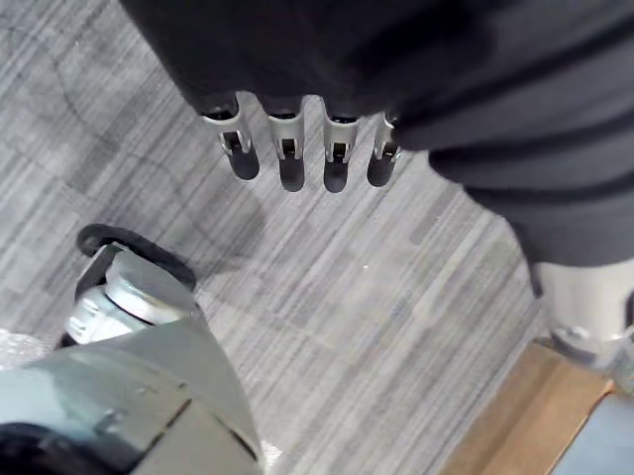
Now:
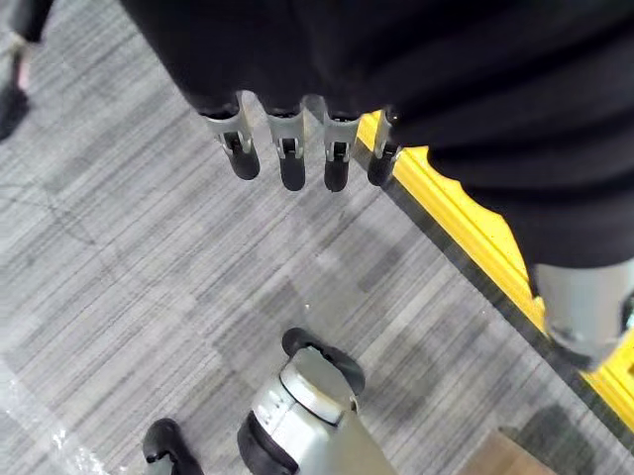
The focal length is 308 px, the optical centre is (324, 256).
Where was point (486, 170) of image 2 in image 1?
on the gripper
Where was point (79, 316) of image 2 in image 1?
hidden
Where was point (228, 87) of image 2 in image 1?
on the gripper
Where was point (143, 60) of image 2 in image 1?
hidden
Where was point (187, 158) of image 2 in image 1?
hidden
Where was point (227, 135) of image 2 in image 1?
on the gripper
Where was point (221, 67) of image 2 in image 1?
on the gripper
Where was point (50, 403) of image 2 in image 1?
hidden
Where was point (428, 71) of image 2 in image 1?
on the gripper
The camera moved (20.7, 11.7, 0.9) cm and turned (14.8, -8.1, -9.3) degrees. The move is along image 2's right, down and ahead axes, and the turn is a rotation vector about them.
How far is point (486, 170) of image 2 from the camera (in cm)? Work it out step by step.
Match in image 1: it moves with the camera, so can't triangulate
Depth by eye ≈ 7.3 cm
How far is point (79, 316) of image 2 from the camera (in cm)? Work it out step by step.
Match in image 1: hidden, so can't triangulate
Depth by eye ≈ 58.5 cm
